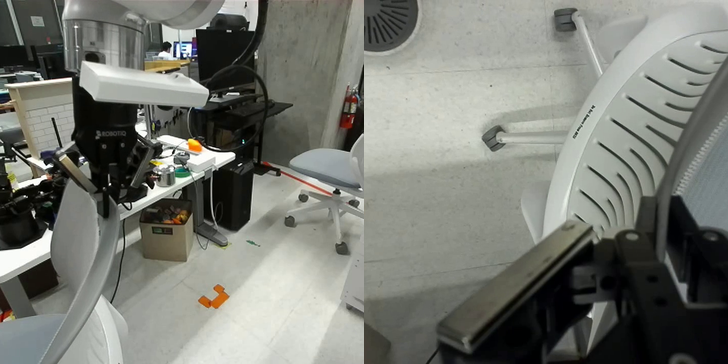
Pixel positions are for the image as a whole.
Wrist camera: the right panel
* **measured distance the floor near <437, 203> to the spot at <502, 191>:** 190 mm
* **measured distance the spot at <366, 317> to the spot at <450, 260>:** 319 mm
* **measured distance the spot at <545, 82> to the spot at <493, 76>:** 145 mm
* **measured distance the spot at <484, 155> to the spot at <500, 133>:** 88 mm
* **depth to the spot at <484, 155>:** 1137 mm
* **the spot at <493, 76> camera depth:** 1074 mm
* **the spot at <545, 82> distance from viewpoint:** 1086 mm
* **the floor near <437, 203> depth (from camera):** 1169 mm
